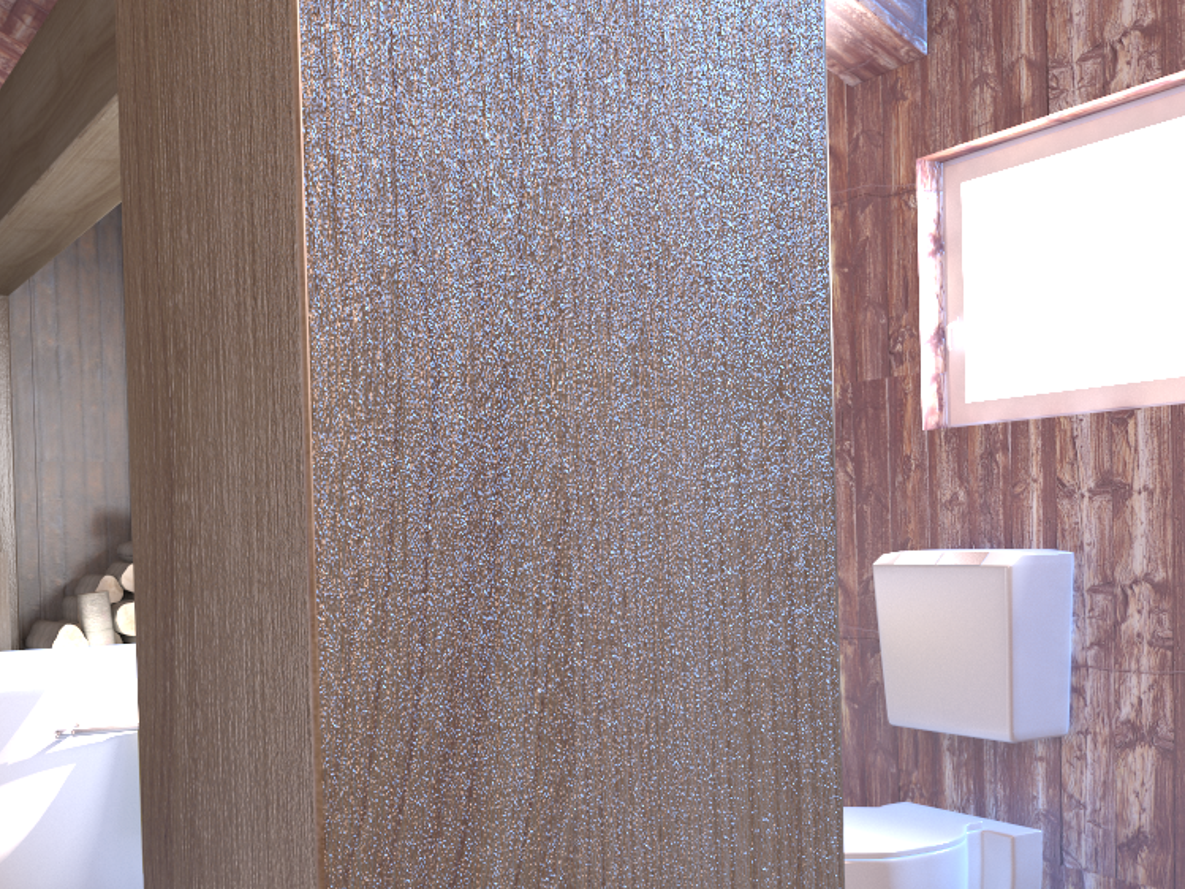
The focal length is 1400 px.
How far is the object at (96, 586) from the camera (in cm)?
567.2
